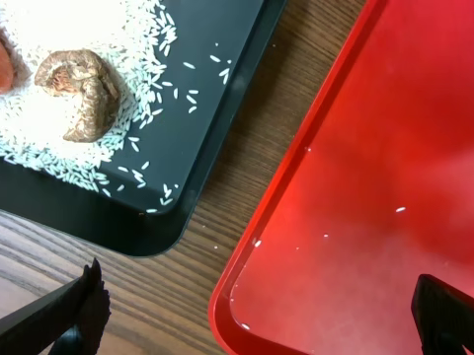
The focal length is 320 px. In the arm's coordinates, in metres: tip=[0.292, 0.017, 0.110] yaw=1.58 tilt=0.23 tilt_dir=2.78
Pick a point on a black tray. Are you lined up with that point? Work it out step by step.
Black tray: at (4, 185)
Where the gripper would land: (243, 185)
Offset right in the image ≈ -0.136 m
Offset up in the image ≈ 0.008 m
Image right, in the arm's axes = (cos(yaw), sin(yaw)) = (cos(1.58), sin(1.58)) = (-0.009, 1.000)
Image up, in the arm's axes = (-sin(yaw), cos(yaw)) = (-1.000, -0.009)
Move = offset right × image right + offset up × image up = -0.136 × (-0.009, 1.000) + 0.008 × (-1.000, -0.009) = (-0.007, -0.136) m
New position = tip + move = (0.292, 0.017) + (-0.007, -0.136) = (0.285, -0.119) m
Distance to move = √((-0.007)² + (-0.136)²) = 0.136 m
Lined up (within 0.02 m)? 0.136 ≥ 0.02, so no
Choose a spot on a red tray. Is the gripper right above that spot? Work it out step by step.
Red tray: at (423, 186)
Where the gripper would land: (243, 185)
Offset right in the image ≈ 0.126 m
Offset up in the image ≈ -0.003 m
Image right, in the arm's axes = (cos(yaw), sin(yaw)) = (cos(1.58), sin(1.58)) = (-0.009, 1.000)
Image up, in the arm's axes = (-sin(yaw), cos(yaw)) = (-1.000, -0.009)
Move = offset right × image right + offset up × image up = 0.126 × (-0.009, 1.000) + (-0.003) × (-1.000, -0.009) = (0.002, 0.126) m
New position = tip + move = (0.292, 0.017) + (0.002, 0.126) = (0.294, 0.143) m
Distance to move = √(0.002² + 0.126²) = 0.126 m
Lined up (within 0.02 m)? 0.126 ≥ 0.02, so no
